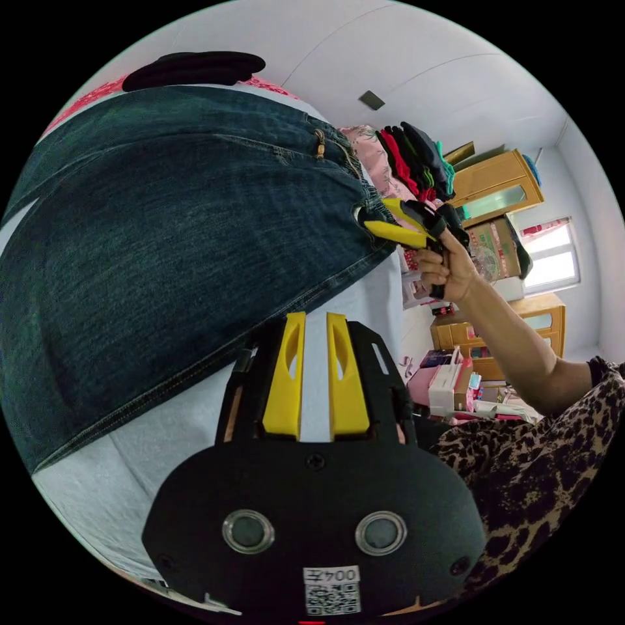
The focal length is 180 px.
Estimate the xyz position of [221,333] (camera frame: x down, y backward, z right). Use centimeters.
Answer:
(1.2, -14.3, -7.8)

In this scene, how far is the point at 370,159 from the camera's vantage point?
2.348ft

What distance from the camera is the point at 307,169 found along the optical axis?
0.231m

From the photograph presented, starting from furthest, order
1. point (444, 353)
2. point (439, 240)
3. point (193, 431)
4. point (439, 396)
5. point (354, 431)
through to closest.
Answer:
point (444, 353), point (439, 396), point (439, 240), point (193, 431), point (354, 431)

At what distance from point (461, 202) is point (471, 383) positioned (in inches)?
72.66

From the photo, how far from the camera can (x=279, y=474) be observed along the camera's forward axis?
0.042 m

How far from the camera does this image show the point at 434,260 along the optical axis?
23.4cm

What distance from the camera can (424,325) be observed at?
6.912 feet

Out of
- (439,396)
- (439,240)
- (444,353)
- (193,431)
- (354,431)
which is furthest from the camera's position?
(444,353)

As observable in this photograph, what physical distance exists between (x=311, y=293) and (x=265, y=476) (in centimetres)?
17.7

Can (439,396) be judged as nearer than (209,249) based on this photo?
No

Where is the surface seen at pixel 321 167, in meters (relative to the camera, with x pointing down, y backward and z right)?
(-0.265, -0.258, 0.013)

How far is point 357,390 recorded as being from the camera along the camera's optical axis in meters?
0.075

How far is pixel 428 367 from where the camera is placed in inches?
71.27

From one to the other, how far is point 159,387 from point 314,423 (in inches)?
6.21

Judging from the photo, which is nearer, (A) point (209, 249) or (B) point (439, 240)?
(A) point (209, 249)

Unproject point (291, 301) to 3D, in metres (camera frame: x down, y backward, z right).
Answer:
(-0.018, -0.187, -0.023)

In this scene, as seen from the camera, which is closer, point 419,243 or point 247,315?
point 247,315

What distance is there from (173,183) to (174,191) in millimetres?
11

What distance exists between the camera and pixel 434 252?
23.3cm

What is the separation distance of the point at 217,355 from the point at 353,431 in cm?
12.4

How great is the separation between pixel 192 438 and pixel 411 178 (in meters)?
1.258

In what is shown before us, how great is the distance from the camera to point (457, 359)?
1.691 m
